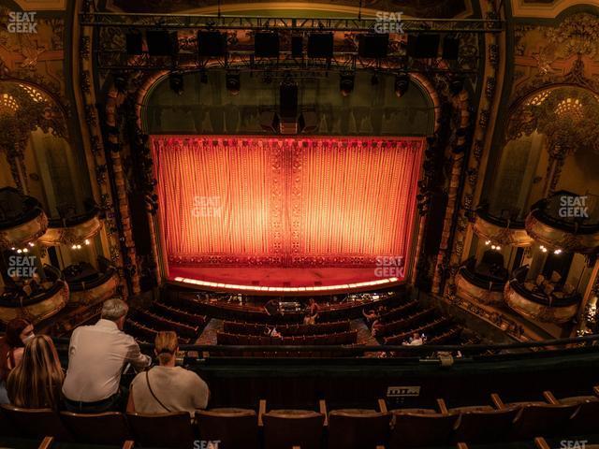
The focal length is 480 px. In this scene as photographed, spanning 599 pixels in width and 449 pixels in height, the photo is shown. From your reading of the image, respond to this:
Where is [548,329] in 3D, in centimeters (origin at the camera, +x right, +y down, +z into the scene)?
(549, 232, 1056)

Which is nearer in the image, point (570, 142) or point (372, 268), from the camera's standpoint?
point (570, 142)

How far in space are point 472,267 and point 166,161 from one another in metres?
8.39

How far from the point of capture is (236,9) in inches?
393

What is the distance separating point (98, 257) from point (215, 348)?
29.1ft

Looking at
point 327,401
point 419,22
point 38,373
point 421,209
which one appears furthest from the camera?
point 421,209

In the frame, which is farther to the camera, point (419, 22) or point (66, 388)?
point (419, 22)

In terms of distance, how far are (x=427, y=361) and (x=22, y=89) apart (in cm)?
960

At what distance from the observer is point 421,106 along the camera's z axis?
11.5 metres

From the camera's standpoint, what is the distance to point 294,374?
407cm

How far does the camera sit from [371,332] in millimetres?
11977

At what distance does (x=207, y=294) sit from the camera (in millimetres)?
13250

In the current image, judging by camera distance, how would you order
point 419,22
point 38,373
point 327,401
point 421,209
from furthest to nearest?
1. point 421,209
2. point 419,22
3. point 327,401
4. point 38,373

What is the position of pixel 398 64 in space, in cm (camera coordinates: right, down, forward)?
(213, -346, 1034)

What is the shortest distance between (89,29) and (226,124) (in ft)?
11.5

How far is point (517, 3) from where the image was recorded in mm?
9188

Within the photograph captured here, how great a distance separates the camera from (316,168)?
43.7ft

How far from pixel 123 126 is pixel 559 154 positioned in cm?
969

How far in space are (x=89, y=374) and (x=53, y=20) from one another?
823 centimetres

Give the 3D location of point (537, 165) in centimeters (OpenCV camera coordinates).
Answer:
(540, -135, 1088)

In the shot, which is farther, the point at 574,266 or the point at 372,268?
the point at 372,268

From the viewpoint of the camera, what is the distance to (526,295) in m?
9.68

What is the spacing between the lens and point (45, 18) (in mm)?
9195
